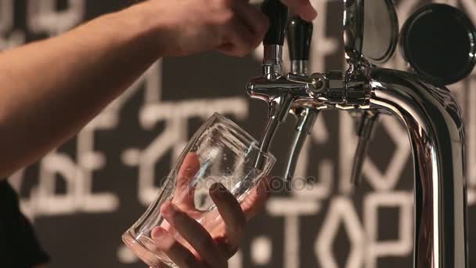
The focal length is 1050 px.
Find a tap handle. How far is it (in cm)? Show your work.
Location: (299, 38)
Edges: (298, 16), (300, 59)
Size in pixels = sqrt((300 - 298)**2 + (59 - 16)**2) = 43 px
Actual size ~ 5.1 cm
Distance = focal length * actual size / size in pixels = 1050 * 5.1 / 43 = 124.5 cm
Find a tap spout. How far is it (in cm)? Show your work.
Location: (300, 139)
Edges: (286, 179), (311, 107)
Size in pixels = sqrt((311 - 286)**2 + (179 - 107)**2) = 76 px
Actual size ~ 8.9 cm
Distance = focal length * actual size / size in pixels = 1050 * 8.9 / 76 = 123.0 cm
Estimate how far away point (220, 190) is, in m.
1.218
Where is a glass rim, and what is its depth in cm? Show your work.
Location: (243, 135)
Edges: (214, 112), (275, 161)
Size in pixels = sqrt((275 - 214)**2 + (161 - 112)**2) = 78 px
Actual size ~ 9.0 cm
Distance = focal length * actual size / size in pixels = 1050 * 9.0 / 78 = 121.2 cm
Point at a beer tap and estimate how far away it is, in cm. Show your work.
Location: (299, 69)
Edges: (291, 179), (301, 19)
Size in pixels = sqrt((301 - 291)**2 + (179 - 19)**2) = 160 px
Actual size ~ 18.7 cm
Distance = focal length * actual size / size in pixels = 1050 * 18.7 / 160 = 122.7 cm
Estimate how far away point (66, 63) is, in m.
1.071
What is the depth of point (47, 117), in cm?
106.9
